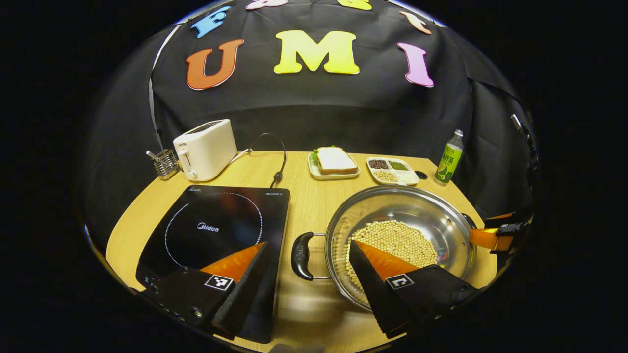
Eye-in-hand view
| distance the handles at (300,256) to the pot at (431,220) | 27cm |
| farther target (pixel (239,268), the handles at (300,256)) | the handles at (300,256) |
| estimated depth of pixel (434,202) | 24cm |
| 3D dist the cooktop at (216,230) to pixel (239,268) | 16cm |
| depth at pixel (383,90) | 51cm |
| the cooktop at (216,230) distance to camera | 21cm |
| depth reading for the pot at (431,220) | 24cm |
